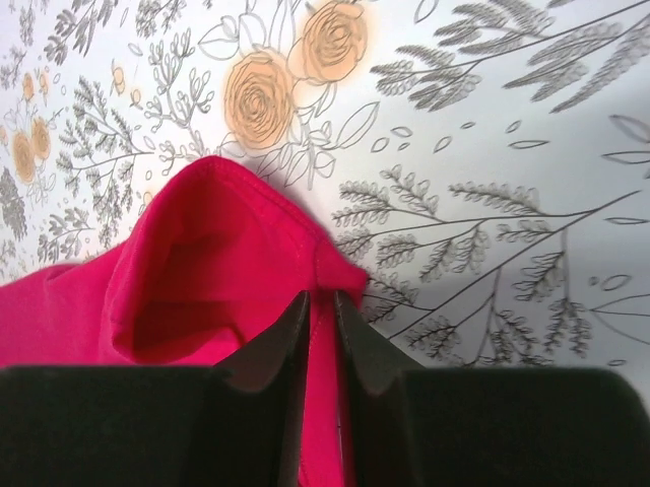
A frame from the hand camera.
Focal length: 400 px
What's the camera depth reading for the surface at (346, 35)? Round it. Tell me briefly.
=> Estimated at 13 cm.
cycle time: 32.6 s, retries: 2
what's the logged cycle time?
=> 32.6 s
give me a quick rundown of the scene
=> Dark gripper fingers reach in from the bottom of the frame over a pinkish-red piece of cloth that is folded and bunched up. It lies on a white surface printed with grey leafy branches and orange flowers.
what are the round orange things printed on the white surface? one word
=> Flowers
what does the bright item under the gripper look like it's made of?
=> Fabric
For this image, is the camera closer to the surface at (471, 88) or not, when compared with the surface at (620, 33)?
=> No.
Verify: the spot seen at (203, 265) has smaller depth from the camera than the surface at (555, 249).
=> No.
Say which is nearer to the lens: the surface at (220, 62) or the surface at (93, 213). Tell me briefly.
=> The surface at (220, 62), by the look of it.
